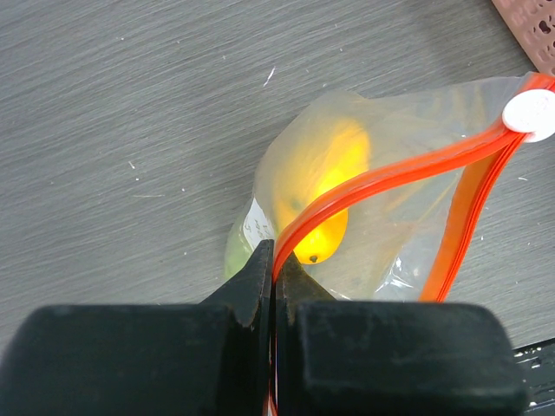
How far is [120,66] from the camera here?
0.389m

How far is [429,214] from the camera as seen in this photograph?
0.368m

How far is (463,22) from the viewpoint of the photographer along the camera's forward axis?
0.362m

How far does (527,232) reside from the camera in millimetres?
365

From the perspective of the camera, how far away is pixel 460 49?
0.363 metres

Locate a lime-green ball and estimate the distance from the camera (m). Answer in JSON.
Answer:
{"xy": [238, 251], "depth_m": 0.385}

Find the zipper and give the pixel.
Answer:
[390,178]

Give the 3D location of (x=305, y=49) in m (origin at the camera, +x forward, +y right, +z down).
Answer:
(0.374, 0.031, -0.177)

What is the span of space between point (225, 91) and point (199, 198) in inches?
4.89

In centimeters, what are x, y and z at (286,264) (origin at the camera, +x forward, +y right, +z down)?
(11.5, 0.3, 1.8)

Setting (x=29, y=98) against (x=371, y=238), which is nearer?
(x=371, y=238)

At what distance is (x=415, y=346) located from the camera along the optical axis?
3.2 cm

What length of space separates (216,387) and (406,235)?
14.46 inches

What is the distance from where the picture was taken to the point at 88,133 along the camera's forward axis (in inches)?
15.56

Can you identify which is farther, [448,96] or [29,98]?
[29,98]

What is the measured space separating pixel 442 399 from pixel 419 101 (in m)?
0.389

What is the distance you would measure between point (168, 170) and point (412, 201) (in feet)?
0.902

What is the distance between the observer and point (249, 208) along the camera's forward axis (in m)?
0.382
